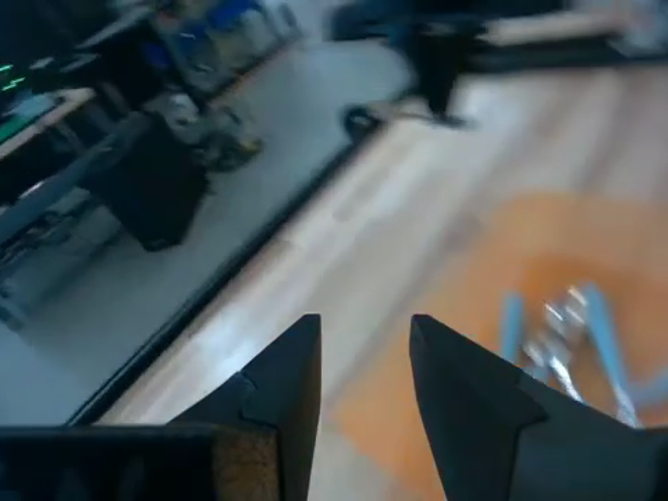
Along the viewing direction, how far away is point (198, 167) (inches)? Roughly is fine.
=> It's about 121 in away.
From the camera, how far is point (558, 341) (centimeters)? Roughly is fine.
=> It's 34 cm away.
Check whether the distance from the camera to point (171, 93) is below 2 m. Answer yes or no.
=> No
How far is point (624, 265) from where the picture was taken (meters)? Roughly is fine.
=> 0.37 m from the camera.
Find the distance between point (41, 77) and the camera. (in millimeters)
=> It's roughly 2803 mm from the lens.
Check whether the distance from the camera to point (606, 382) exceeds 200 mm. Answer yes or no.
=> Yes
